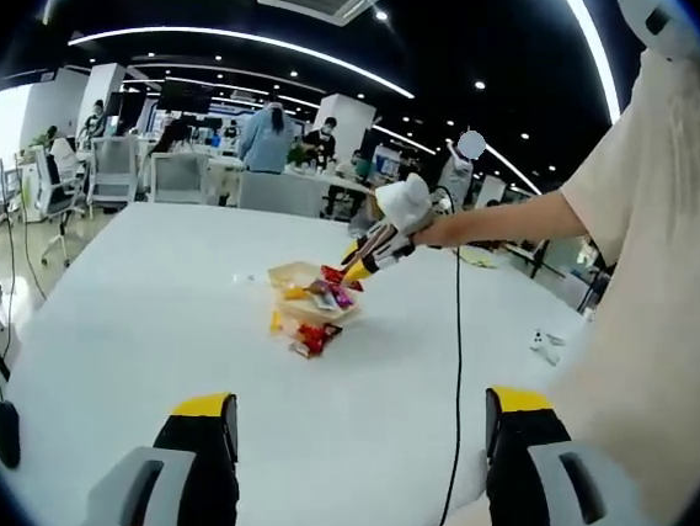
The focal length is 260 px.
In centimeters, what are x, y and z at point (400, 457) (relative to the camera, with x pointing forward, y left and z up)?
(26.7, -6.4, -25.3)

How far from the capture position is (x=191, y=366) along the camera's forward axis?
0.303 m

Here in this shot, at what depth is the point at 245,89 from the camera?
492.8 cm

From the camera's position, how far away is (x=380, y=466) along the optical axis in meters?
0.250

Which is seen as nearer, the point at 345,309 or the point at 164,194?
the point at 345,309

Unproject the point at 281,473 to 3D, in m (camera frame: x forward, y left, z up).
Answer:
(0.211, 0.078, -0.231)

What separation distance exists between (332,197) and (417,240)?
389.8 cm

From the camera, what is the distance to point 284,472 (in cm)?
21.4

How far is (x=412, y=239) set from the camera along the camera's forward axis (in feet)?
1.282

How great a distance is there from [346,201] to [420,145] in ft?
8.883

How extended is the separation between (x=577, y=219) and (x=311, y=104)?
662.6cm

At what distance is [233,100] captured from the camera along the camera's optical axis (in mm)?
5000

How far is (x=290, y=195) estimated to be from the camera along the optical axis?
126.9 centimetres

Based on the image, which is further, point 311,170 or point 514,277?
point 311,170

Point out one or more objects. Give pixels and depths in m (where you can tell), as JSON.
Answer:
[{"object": "white round table", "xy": [140, 325], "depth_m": 0.322}, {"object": "container", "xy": [290, 275], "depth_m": 0.608}, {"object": "black cable", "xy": [459, 371]}]

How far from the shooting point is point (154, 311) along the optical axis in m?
0.366

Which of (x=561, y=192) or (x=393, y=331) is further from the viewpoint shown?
(x=393, y=331)

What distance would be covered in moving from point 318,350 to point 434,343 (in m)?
0.276
